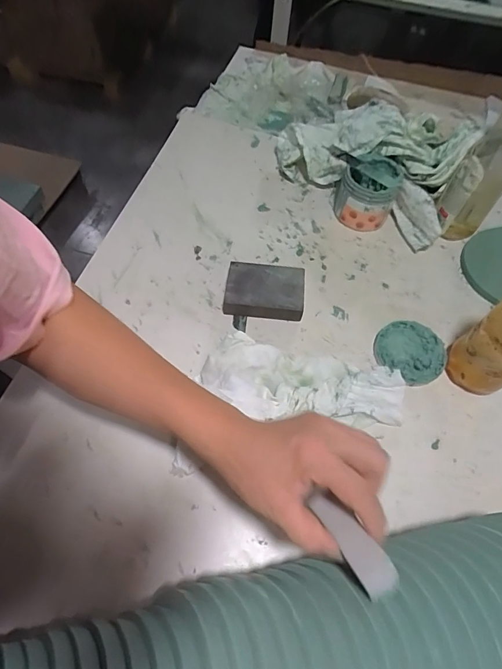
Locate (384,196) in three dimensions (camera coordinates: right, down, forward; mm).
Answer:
(179, -186, 538)

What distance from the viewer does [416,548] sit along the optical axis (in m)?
0.308

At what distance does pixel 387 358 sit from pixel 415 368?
34 mm

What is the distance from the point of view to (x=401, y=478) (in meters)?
0.426

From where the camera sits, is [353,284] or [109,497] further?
[353,284]

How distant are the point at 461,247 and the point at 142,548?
57.5 cm

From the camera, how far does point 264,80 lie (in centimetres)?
78.1

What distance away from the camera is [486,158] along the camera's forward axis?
20.91 inches

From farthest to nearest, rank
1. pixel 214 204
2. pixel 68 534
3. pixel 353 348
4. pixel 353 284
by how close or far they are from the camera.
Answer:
pixel 214 204 → pixel 353 284 → pixel 353 348 → pixel 68 534

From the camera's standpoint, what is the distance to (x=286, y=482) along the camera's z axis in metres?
0.278

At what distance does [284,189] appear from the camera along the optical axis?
632mm

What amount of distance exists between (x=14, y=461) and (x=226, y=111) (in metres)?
0.661

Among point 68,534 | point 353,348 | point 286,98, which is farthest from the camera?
point 286,98

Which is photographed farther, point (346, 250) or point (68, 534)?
point (346, 250)

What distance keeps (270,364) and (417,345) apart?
0.637 feet

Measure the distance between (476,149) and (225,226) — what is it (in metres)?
0.349

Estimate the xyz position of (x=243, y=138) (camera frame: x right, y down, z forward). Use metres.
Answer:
(-0.012, -0.335, 0.684)

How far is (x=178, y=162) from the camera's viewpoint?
66.8cm

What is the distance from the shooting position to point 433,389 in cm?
46.9

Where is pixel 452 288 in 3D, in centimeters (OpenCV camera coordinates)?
(27.7, -6.3, 54.9)

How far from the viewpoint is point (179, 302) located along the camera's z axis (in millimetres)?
522

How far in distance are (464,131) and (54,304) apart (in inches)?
21.66

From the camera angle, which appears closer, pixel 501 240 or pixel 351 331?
pixel 351 331
